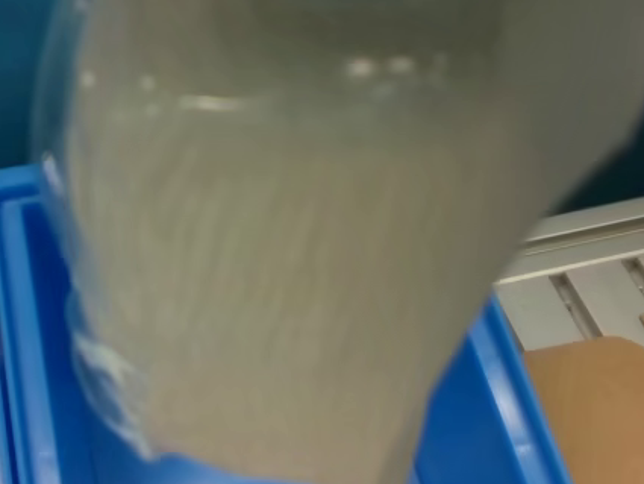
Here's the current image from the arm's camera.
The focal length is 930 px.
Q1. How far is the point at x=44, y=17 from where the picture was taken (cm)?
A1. 44.7 cm

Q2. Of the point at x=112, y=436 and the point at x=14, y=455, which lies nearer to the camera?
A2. the point at x=14, y=455

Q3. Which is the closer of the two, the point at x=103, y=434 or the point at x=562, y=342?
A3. the point at x=103, y=434

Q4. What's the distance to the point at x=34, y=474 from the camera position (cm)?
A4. 26.5 cm

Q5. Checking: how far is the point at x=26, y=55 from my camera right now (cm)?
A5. 46.1 cm

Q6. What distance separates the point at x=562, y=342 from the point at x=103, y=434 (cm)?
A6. 22.4 cm

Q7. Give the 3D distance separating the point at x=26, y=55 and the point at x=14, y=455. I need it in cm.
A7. 25.3 cm

